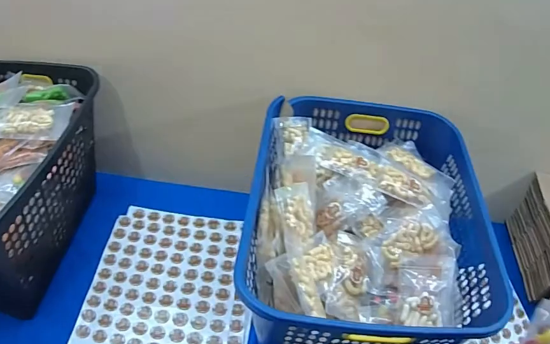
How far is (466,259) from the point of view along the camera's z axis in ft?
2.214

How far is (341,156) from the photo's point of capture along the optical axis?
808 millimetres

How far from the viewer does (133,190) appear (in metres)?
1.061

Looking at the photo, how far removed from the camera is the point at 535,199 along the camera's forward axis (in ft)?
3.139

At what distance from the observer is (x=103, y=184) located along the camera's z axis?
1.077m

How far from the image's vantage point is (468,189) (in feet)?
2.423

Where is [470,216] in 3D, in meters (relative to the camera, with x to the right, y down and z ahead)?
(0.395, 0.093, 0.713)

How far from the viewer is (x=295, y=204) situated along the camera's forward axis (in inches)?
26.98

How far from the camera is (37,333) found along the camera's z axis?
0.684m

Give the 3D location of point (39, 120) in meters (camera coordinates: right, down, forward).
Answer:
(-0.491, -0.102, 0.705)

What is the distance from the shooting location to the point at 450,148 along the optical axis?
84.4cm
